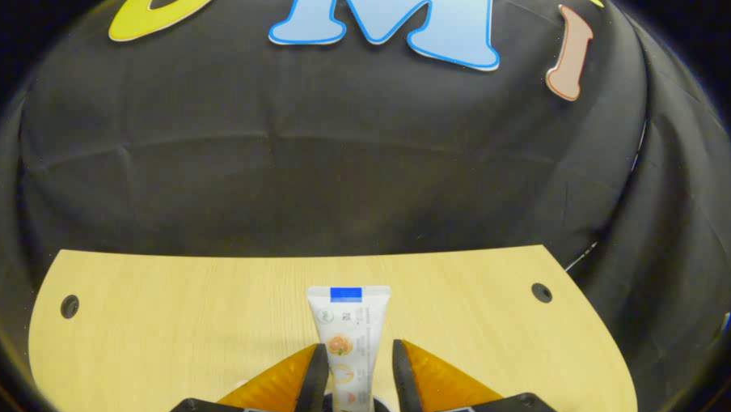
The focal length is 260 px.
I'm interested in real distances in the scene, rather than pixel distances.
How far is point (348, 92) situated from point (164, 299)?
0.46 m

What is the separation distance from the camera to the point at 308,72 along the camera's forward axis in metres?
0.35

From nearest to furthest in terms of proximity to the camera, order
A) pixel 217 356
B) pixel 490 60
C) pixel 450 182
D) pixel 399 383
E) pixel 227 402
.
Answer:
pixel 227 402 < pixel 399 383 < pixel 217 356 < pixel 490 60 < pixel 450 182

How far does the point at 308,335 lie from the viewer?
0.919 feet

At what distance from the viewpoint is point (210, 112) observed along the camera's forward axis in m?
0.36

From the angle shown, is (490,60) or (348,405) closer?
(348,405)

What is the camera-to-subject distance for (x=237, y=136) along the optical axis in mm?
392

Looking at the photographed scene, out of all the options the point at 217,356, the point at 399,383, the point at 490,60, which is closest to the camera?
the point at 399,383

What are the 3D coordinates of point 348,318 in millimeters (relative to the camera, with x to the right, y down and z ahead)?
(-7, 60, 111)

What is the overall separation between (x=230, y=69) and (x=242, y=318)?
0.43 metres

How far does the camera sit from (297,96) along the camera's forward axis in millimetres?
375

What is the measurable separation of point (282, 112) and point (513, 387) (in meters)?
0.56

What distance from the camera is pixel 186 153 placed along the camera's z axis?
0.38 meters

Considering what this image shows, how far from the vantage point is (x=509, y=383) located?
20.7cm

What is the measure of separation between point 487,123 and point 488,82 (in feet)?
0.29

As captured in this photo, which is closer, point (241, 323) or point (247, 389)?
point (247, 389)

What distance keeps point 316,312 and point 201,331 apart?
0.27m

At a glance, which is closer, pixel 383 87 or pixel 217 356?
pixel 217 356

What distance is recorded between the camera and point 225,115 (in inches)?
14.44

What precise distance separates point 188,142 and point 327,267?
0.35 meters

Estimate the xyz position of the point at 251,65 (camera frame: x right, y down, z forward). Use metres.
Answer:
(-0.176, -0.262, 0.331)

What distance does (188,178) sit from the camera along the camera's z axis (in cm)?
41.1

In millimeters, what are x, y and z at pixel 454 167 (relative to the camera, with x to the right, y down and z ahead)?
(173, -86, 478)
